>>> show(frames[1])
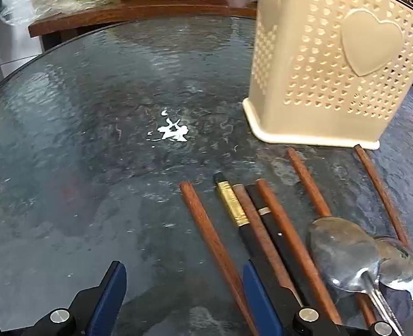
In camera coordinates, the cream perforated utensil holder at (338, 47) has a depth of 5.8 inches.
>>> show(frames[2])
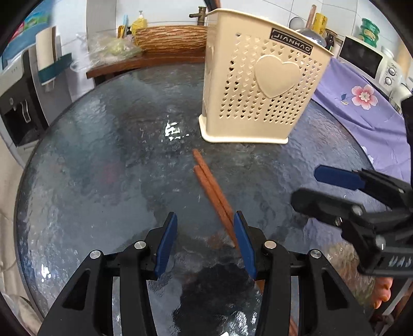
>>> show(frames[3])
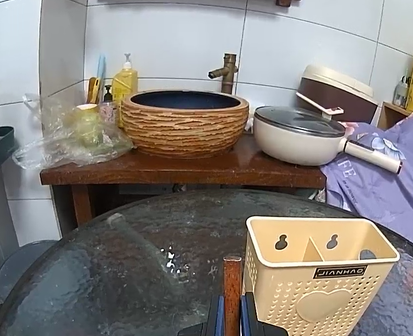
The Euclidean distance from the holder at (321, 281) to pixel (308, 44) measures 43.9 inches.
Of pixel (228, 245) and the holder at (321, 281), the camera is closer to the holder at (321, 281).
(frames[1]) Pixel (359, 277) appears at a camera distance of 4.5 inches.
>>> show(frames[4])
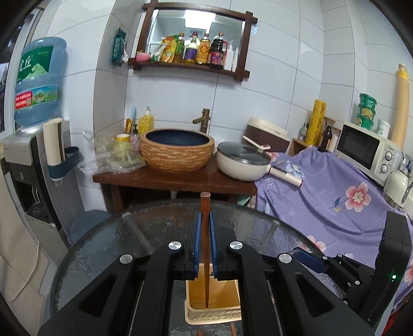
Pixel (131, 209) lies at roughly 18.7 inches from the camera.
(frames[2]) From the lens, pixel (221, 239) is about 5.1 inches away.
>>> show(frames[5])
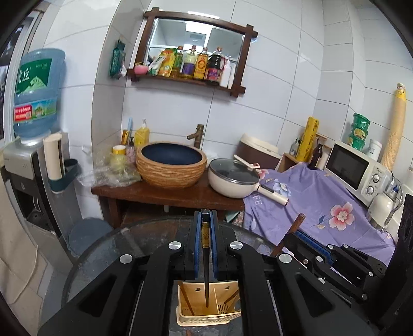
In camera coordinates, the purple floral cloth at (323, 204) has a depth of 29.3 inches.
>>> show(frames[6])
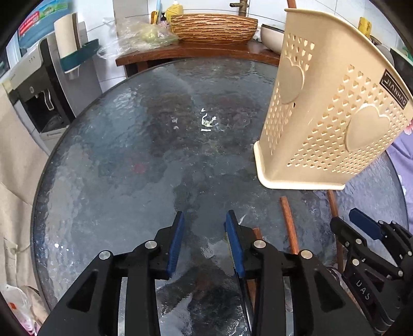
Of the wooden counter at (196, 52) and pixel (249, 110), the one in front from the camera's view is pixel (249, 110).
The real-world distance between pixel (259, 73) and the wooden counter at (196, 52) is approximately 11.2 inches.
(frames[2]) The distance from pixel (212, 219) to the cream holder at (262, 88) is 5.6 inches.
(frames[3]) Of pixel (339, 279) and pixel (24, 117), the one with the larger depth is pixel (24, 117).
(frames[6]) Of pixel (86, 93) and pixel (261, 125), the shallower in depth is pixel (261, 125).
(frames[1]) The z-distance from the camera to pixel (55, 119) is 8.4 inches.
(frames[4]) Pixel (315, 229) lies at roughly 23.7 inches from the camera.
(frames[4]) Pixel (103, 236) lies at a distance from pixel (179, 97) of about 34.9 inches.
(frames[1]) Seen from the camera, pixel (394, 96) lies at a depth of 6.9 inches.
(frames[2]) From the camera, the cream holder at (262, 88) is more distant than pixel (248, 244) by 2.3 inches.
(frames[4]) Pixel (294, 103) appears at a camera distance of 39.7 inches.
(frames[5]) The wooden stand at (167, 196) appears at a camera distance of 28.6 inches.
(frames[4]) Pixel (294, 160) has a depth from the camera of 35.3 inches.
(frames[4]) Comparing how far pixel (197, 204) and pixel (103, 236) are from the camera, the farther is pixel (197, 204).
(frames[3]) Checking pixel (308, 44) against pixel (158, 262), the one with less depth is pixel (158, 262).
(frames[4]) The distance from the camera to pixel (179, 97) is 36.4 inches.
